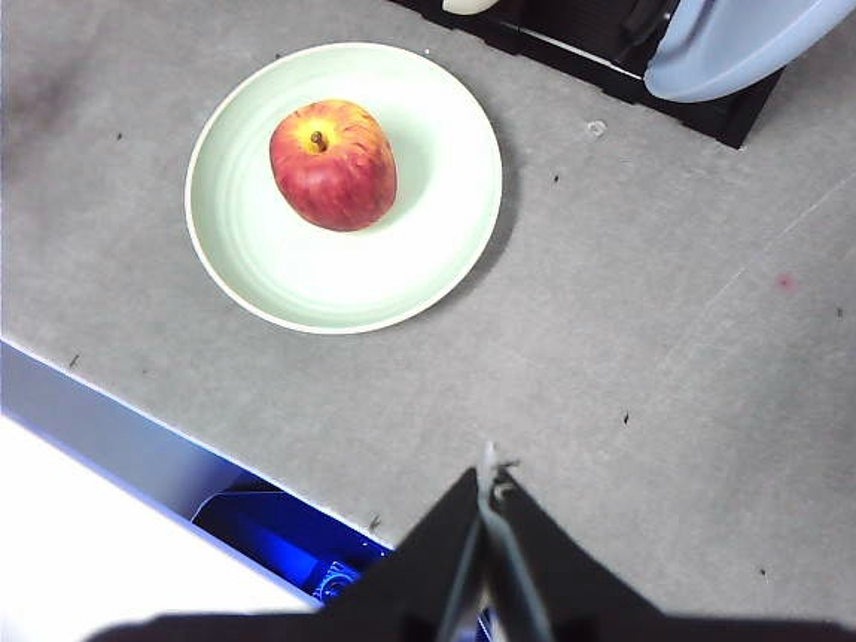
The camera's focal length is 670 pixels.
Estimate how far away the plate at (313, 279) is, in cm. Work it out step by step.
Physical span ≈ 19.7 cm
Opposite edges: (185, 188), (500, 188)
Span in pixels = 500 - 185 = 315 px
Depth = focal length · physical span / span in pixels = 670 · 19.7 / 315 = 41.9 cm
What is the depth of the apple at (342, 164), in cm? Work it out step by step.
Physical span ≈ 6.8 cm
Opposite edges: (277, 186), (390, 148)
Span in pixels = √((390 - 277)² + (186 - 148)²) = 119 px
Depth = focal length · physical span / span in pixels = 670 · 6.8 / 119 = 38.3 cm
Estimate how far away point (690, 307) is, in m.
0.421
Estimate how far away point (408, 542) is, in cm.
9.6
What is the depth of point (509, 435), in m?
0.407
